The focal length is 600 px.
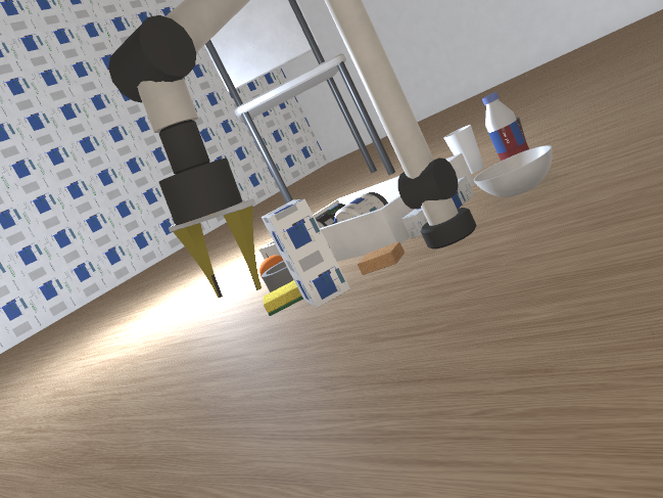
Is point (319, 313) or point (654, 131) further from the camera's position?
point (654, 131)

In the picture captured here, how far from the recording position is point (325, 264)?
0.977 m

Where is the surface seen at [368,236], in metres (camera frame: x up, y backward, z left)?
(0.023, -1.155, -0.070)

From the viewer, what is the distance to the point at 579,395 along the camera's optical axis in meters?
0.435

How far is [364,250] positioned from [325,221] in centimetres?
24.9

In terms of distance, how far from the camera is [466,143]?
1428 mm

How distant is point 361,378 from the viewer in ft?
2.089

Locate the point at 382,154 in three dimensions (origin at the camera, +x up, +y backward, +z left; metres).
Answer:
(0.339, -2.200, -0.184)

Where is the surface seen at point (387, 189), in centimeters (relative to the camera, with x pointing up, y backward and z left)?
(14.2, -145.8, -13.4)

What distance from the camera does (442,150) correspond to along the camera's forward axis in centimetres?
214.2

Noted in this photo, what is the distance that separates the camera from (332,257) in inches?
38.57

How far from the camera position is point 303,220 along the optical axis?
964 mm

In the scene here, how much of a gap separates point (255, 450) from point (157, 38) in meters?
0.421

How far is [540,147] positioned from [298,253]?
477 millimetres

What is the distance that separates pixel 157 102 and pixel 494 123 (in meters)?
0.765

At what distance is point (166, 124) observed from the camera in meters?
0.619

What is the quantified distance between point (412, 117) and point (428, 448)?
1.976 feet

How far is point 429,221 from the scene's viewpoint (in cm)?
98.1

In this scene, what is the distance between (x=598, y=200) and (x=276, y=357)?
48.3 cm
